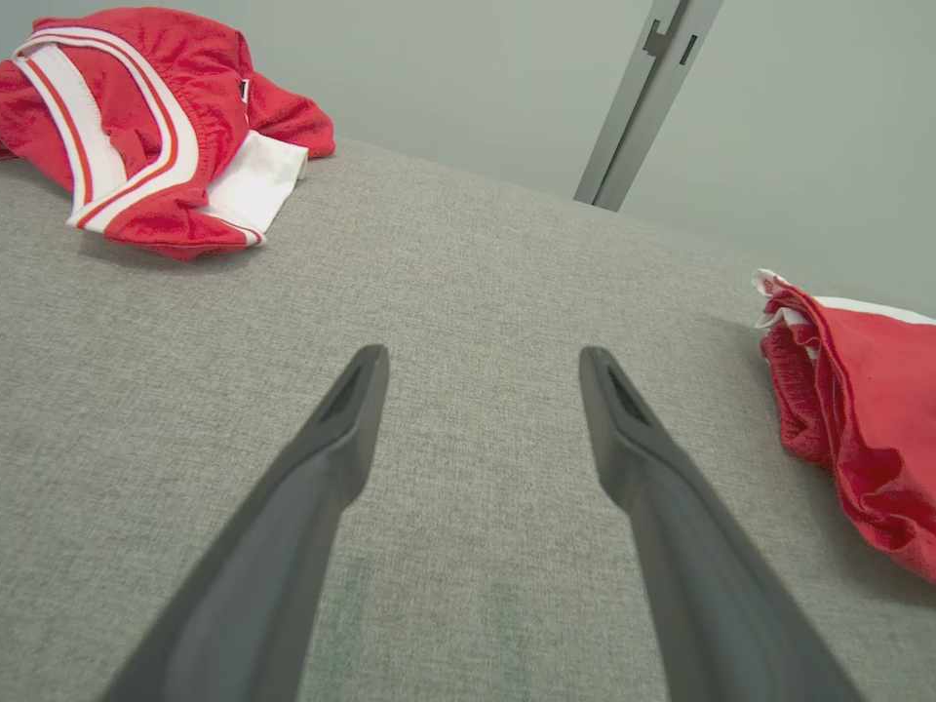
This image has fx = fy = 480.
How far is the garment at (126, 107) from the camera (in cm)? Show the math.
Physical size: about 16.7 cm
Edges: (31, 36), (272, 216)
Apparent size = sqrt((272 - 31)^2 + (216 - 36)^2) = 301 px
Distance from the camera = focal length * physical size / apparent size = 480 * 16.7 / 301 = 26.6 cm
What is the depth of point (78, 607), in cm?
12.5
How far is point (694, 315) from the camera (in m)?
0.302
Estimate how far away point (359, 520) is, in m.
0.159
